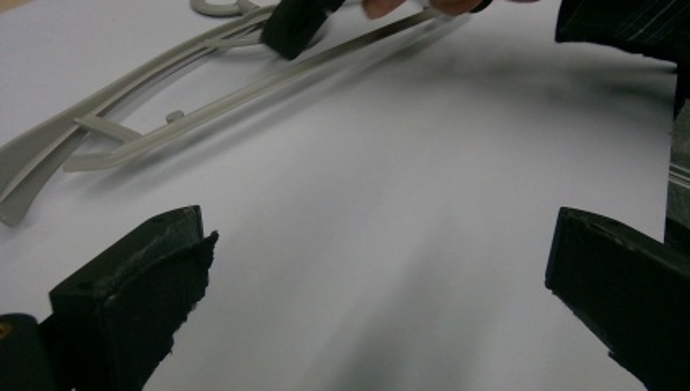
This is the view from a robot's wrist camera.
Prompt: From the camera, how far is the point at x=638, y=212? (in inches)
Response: 8.2in

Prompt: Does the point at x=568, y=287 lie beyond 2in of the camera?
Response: yes

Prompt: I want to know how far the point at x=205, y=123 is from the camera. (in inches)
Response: 9.3in

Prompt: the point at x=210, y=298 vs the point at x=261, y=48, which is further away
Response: the point at x=261, y=48

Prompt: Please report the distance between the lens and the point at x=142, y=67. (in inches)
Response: 10.4in

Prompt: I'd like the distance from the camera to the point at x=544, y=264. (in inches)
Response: 7.3in

